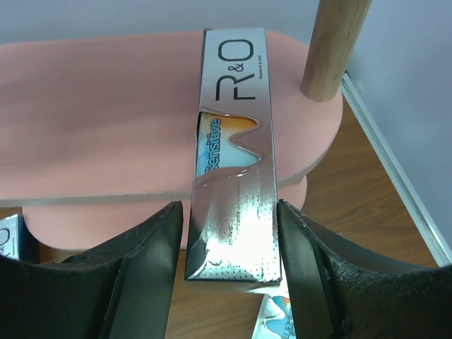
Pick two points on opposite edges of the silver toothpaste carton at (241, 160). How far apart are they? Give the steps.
True size: about 4.5 cm
Opposite edges: (196, 160), (274, 160)
Size in the image = 274 - 196 = 78 px
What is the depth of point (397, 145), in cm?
44.8
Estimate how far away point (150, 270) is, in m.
0.094
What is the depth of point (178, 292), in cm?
34.6
